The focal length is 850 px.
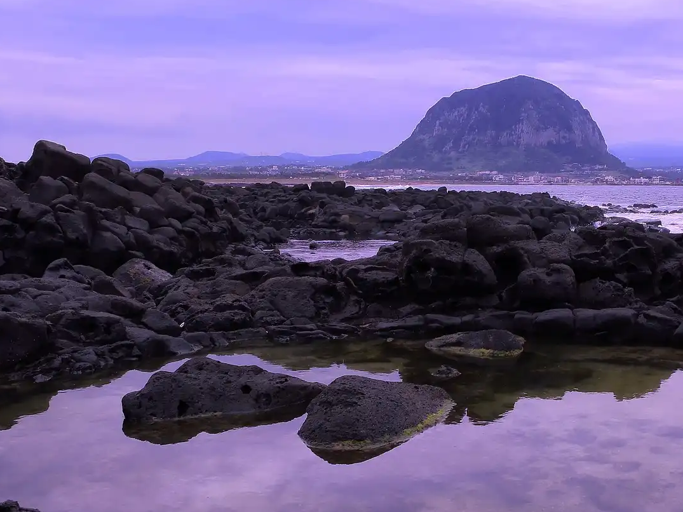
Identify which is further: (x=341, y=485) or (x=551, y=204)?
(x=551, y=204)

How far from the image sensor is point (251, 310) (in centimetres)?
1427

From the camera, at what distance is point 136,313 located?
13.8 metres

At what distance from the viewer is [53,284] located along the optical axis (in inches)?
596

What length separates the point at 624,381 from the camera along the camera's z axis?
10521 mm

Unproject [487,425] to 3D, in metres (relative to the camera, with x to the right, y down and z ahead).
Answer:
(1.51, 1.75, 8.69)

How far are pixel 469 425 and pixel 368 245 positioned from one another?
72.6 ft

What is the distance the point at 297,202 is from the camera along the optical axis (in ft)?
133

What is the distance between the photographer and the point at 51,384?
35.9ft

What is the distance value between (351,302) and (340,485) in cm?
789

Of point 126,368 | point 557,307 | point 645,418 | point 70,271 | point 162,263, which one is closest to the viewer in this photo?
point 645,418

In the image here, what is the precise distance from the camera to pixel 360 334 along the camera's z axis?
13.7 meters

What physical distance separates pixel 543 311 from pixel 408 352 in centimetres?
274

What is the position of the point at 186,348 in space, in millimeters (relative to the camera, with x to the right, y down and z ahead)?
(-2258, 1355, 12633)

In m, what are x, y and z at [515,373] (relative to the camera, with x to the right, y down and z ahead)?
(2.27, 1.53, 10.99)

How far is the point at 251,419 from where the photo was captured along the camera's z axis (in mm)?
9064

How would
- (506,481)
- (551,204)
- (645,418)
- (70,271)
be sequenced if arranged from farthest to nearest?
(551,204), (70,271), (645,418), (506,481)

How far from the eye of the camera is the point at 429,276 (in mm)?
14359

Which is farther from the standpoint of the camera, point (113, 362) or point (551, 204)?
point (551, 204)

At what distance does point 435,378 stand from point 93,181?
50.5 ft

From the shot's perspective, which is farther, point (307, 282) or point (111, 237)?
point (111, 237)

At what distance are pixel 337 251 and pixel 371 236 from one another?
6813 millimetres

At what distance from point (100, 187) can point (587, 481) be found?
61.2ft
